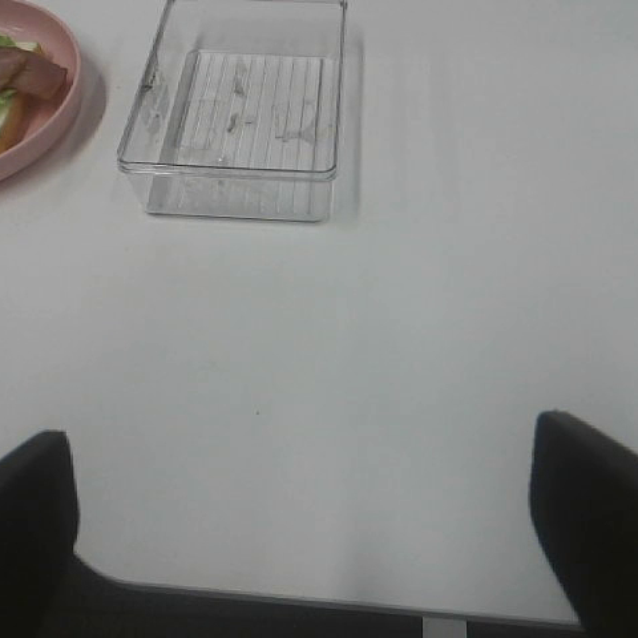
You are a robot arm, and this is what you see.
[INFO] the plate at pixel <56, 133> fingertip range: 0.393m
